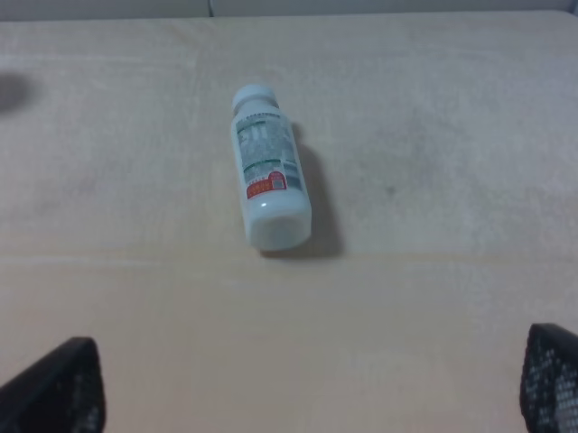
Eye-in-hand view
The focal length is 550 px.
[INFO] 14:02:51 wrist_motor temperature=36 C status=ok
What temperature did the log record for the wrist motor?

The log recorded a wrist motor temperature of 36 C.

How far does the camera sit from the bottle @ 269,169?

Around 0.418 m.

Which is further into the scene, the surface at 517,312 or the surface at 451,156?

The surface at 451,156.

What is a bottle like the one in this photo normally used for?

It is normally used to hold and store something such as a liquid or pills.

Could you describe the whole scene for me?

A pale bottle with a red patch on its label lies on its side on a plain, light brownish surface. Dark, blurry shapes that are probably the gripper's fingers show at the lower left and right corners. A small dark blurry patch is also visible near the upper left edge.

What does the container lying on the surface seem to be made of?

White plastic, by the look of it.

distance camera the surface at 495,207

Around 0.486 m.

